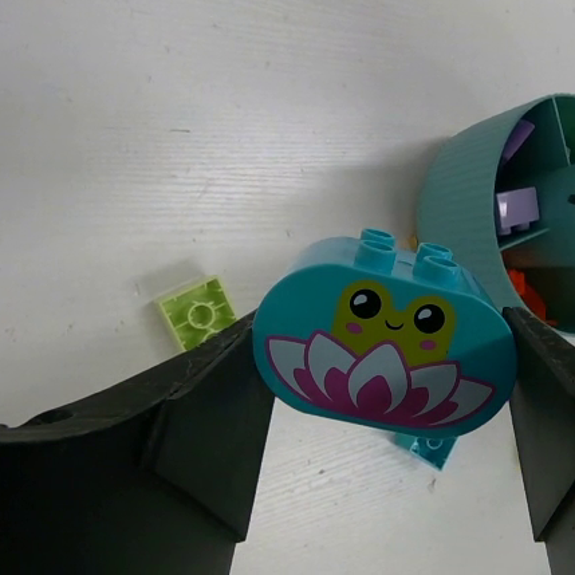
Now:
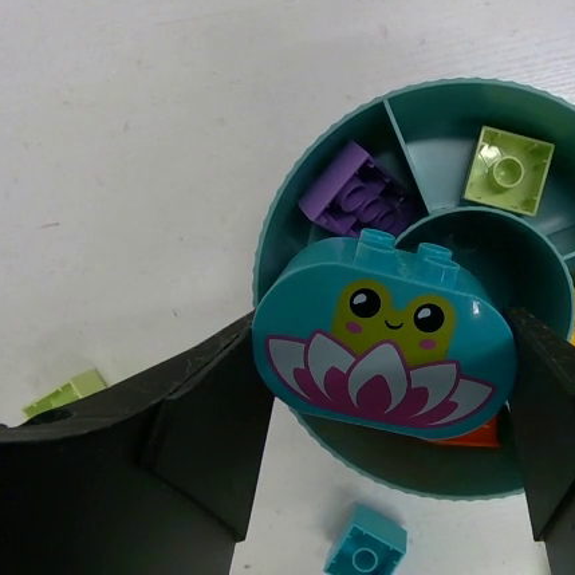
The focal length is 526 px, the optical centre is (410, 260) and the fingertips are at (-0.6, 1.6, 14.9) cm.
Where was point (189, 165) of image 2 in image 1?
[316, 111]
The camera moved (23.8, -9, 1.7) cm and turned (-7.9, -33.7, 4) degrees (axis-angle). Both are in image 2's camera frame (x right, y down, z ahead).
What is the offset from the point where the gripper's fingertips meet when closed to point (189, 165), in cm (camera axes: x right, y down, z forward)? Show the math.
In image 1: (316, 111)
Lens distortion: small
Corrected for the turn = (316, 111) rotated by (7.9, 33.7, -4) degrees = (628, 9)
Shift in x = 628 - 189 = 439 px
Pixels from centre = 628 - 410 = 218 px
Depth = (focal length * move right - pixels from centre * move ahead) / shift = (526 * 23.8 - 218 * 1.7) / 439 = (12518.8 - 370.6) / 439 = 12148.2 / 439 = 27.7 cm
Right of the camera = (x - centre x) * depth / focal length = (189 - 410) * 27.7 / 526 = -11.6 cm
Down from the camera = (y - centre y) * depth / focal length = (165 - 260) * 27.7 / 526 = -5.0 cm
Offset = (right, down, depth) - fingertips = (-11.6, -5.0, 27.7) - (-0.6, 1.6, 14.9) = (-11.0, -6.6, 12.8) cm
Between the fingers? no
